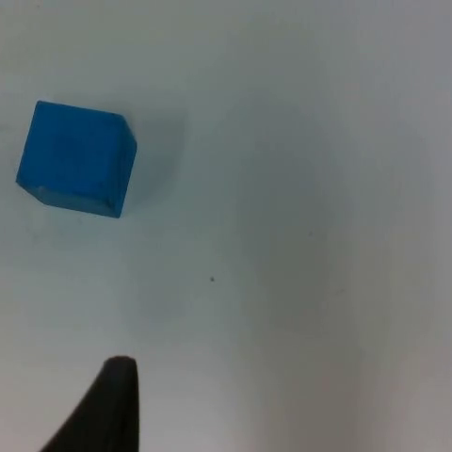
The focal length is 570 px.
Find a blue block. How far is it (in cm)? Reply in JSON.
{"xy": [81, 150], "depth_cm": 31.2}
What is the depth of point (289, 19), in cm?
36.5
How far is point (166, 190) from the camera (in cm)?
35.5
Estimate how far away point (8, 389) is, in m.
0.34
